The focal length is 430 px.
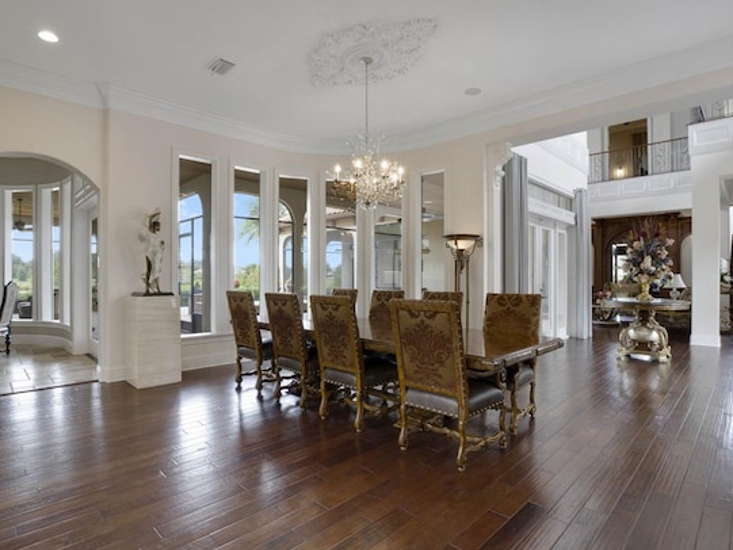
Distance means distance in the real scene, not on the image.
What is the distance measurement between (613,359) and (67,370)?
740 cm

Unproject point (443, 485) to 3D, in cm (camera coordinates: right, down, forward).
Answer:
(45, 123, 252)

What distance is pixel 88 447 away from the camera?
309cm

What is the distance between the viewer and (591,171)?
12770 millimetres

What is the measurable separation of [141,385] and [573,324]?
24.7 feet

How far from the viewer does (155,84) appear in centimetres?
489

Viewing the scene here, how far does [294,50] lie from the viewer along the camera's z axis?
4.16 meters

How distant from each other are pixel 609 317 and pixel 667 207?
319 centimetres

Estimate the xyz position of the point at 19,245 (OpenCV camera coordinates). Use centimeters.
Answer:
(-634, -53, 795)

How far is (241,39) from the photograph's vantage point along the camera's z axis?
157 inches

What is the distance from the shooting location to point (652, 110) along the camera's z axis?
4626mm

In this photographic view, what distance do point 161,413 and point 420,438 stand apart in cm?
230

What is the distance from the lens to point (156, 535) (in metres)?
2.03

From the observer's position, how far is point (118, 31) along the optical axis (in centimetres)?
383

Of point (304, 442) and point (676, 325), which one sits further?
point (676, 325)

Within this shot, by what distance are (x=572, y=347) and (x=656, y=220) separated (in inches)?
282

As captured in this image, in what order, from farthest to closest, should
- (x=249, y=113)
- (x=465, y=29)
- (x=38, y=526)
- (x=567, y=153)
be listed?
(x=567, y=153) → (x=249, y=113) → (x=465, y=29) → (x=38, y=526)

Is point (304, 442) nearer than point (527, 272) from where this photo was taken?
Yes

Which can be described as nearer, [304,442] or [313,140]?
[304,442]

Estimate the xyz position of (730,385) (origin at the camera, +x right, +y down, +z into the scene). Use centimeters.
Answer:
(397, 120, 471)

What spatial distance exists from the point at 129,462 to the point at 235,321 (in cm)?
200

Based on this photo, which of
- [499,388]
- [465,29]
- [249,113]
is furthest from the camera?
[249,113]

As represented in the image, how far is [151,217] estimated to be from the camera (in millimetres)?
5073
